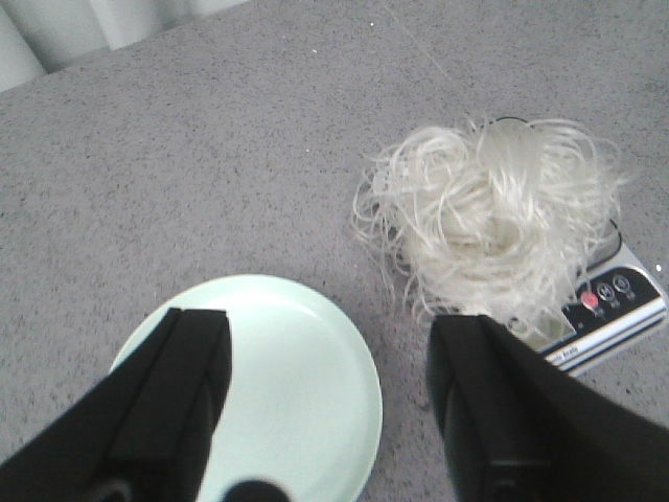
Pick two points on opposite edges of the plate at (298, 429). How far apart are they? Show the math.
Physical span ≈ 13.4 cm
Opposite edges: (247, 275), (247, 479)
Apparent span = 479 - 275 = 204 px
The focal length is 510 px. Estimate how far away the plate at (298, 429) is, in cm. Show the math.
Depth = focal length * physical span / apparent span = 510 * 13.4 / 204 = 33.5 cm
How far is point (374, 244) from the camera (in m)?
0.414
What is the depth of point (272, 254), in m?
0.409
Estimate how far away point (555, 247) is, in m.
0.323
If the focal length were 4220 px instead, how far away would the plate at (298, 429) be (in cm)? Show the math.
Depth = focal length * physical span / apparent span = 4220 * 13.4 / 204 = 277.2 cm
